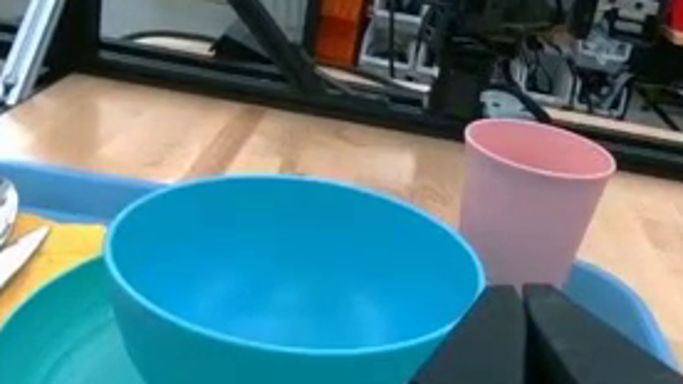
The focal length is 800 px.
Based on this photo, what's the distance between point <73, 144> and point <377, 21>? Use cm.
about 199.2 centimeters
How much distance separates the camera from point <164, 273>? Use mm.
about 358 millimeters
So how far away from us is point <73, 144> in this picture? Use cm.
about 61.4 centimeters
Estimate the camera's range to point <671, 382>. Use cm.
about 7.2 centimeters
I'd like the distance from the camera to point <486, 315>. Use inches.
about 3.6 inches
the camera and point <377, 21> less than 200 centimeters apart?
no
